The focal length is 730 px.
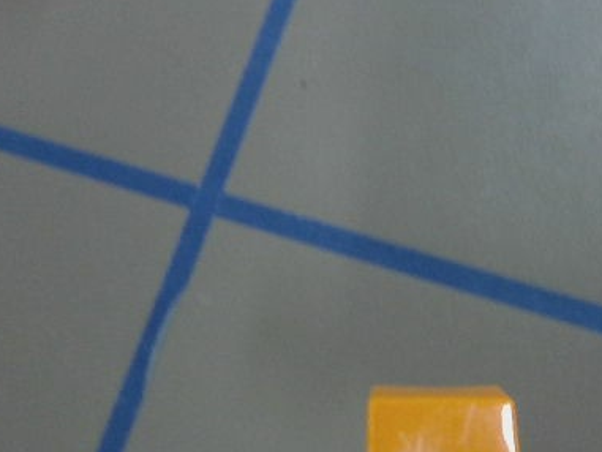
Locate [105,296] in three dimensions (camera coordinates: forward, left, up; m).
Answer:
(0.290, 0.074, -0.027)

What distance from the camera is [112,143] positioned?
30.6 centimetres

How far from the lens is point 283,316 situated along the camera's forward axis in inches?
10.86

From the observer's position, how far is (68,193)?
303 millimetres

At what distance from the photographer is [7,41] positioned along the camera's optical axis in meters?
0.33

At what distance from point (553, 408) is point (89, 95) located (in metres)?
0.22

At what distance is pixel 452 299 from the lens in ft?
0.87

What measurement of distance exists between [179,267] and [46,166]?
71 mm

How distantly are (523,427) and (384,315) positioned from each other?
0.208 ft

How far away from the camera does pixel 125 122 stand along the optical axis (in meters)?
0.31

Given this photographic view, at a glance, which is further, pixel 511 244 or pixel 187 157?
pixel 187 157

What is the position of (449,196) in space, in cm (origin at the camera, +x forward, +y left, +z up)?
(27.6, -5.7, 1.1)

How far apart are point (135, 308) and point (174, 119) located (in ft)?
0.26

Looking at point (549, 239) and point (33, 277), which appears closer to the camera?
point (549, 239)

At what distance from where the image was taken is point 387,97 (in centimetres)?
29.0

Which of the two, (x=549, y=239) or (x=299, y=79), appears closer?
(x=549, y=239)

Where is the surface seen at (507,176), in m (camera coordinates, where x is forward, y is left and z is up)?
(0.274, -0.079, 0.019)

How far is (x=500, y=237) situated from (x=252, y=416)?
0.369 ft

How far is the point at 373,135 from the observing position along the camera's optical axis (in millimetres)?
287

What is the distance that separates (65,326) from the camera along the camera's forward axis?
0.950 feet

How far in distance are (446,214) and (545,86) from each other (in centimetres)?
6.6
